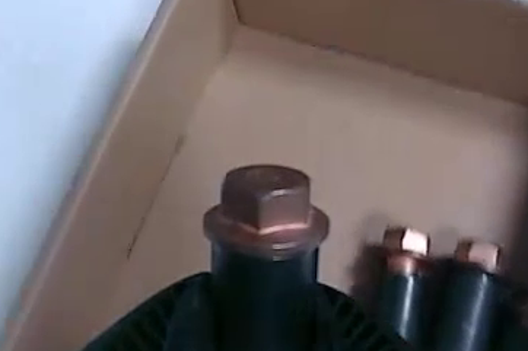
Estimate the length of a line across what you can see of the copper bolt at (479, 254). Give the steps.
Physical size ≈ 1.4 cm
Edges: (457, 245), (500, 262)
Size in pixels = √((500 − 457)² + (262 − 245)²) = 46 px
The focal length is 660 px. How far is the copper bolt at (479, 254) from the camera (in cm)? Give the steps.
Distance from the camera = focal length × physical size ÷ size in pixels = 660 × 1.4 ÷ 46 = 20.1 cm
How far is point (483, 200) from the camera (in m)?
0.233
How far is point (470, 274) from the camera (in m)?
0.205
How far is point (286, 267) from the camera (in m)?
0.120
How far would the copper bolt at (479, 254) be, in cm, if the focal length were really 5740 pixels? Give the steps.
Distance from the camera = focal length × physical size ÷ size in pixels = 5740 × 1.4 ÷ 46 = 174.7 cm
